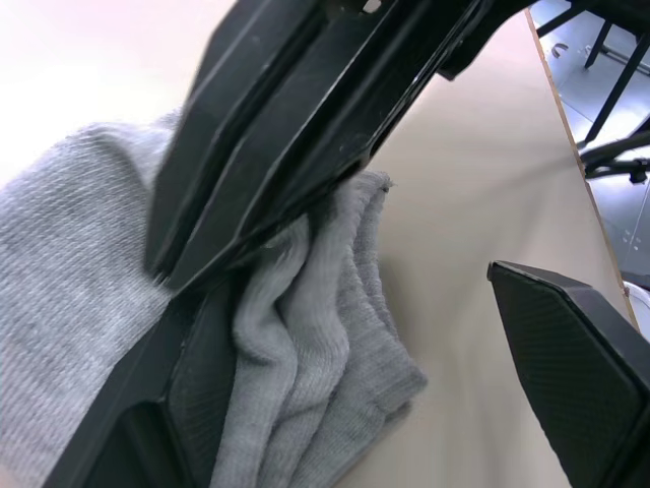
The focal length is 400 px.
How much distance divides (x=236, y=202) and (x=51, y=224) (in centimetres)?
4.2

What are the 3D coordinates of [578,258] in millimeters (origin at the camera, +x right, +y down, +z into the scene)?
(93, 6, 144)

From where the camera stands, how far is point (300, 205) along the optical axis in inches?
2.75

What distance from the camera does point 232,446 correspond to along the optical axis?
74 mm

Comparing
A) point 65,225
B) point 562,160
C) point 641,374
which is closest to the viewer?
point 641,374

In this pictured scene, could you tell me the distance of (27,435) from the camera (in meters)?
0.068

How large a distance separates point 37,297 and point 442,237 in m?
0.106

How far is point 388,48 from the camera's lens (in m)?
0.066

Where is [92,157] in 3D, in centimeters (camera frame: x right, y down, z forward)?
(-5.0, -1.9, 8.5)

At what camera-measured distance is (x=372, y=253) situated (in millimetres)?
104

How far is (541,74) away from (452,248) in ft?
0.424

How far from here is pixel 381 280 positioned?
0.357ft

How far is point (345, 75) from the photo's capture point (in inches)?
2.54

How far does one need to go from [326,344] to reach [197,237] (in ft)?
0.117

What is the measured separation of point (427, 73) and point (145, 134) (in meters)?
0.062

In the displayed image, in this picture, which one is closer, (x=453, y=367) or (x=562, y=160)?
(x=453, y=367)

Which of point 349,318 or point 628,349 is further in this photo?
point 349,318

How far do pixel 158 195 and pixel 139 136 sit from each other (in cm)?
2.7

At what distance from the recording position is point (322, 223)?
0.090m

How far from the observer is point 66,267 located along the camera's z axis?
78 millimetres

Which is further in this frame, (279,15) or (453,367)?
(453,367)

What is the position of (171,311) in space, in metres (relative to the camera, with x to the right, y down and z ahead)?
(-0.028, 0.012, 0.072)

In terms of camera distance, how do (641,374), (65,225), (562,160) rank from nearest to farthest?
(641,374), (65,225), (562,160)
